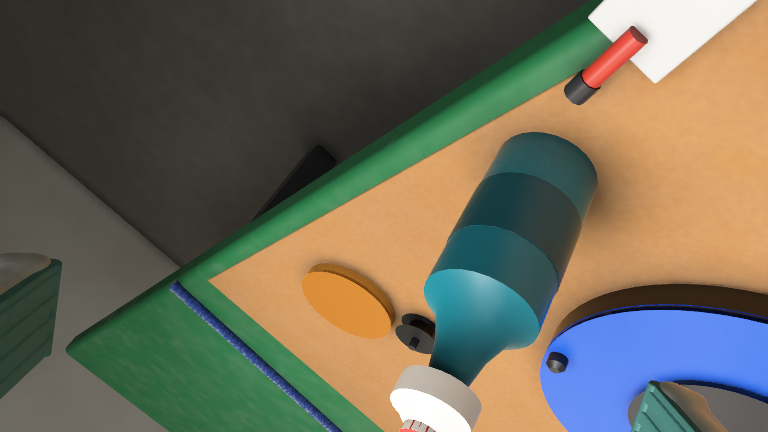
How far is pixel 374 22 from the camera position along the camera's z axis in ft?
4.480

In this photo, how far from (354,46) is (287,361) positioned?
2.554ft

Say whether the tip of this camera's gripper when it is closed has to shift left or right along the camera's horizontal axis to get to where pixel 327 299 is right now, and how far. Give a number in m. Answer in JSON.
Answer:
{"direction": "left", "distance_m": 0.050}

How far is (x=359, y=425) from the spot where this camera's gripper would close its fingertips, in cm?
79.8

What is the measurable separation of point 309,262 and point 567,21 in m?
0.365

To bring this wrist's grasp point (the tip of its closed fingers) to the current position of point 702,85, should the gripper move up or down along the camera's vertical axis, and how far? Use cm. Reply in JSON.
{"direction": "up", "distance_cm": 10.4}

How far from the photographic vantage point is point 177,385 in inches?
47.02

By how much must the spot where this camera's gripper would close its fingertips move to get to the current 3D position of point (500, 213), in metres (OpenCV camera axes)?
(0.072, -0.038, 0.211)

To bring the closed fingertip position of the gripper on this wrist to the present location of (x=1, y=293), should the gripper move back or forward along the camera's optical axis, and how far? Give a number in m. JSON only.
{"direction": "back", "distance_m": 0.033}

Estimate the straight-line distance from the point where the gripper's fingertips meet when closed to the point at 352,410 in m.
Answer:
0.765

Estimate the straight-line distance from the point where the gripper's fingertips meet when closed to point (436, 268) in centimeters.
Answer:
21.0

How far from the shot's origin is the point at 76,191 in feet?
8.197

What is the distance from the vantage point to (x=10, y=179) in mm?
2381

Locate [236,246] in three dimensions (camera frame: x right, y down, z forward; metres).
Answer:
(-0.158, 0.033, 0.730)

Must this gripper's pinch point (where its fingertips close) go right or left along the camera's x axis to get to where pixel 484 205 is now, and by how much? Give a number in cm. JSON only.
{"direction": "right", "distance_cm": 6.4}

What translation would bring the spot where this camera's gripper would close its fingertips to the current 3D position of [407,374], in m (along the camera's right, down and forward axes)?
(0.018, 0.042, 0.169)

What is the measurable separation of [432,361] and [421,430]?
0.039 meters

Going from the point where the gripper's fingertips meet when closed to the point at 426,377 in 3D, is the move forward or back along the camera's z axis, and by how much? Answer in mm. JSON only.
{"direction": "forward", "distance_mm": 161}

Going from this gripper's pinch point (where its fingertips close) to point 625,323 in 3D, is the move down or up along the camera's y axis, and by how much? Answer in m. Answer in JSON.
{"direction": "down", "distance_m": 0.038}

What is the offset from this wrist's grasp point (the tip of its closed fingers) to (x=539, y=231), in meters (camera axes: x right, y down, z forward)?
(0.092, -0.028, 0.206)
